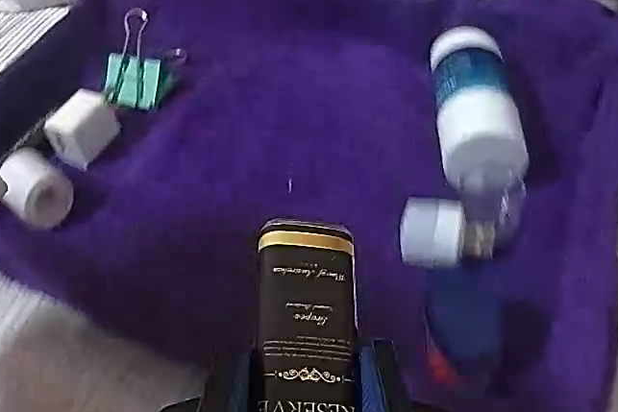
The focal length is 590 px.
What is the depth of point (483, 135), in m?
0.224
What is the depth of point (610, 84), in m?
0.237
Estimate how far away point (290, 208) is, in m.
0.258
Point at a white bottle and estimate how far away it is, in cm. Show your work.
Location: (477, 114)
Endpoints: (439, 141), (522, 129)
Span in the image = sqrt((522 - 439)^2 + (141 - 129)^2) = 84 px
True span ≈ 3.4 cm
Distance = focal length * true span / span in the image = 590 * 3.4 / 84 = 23.9 cm
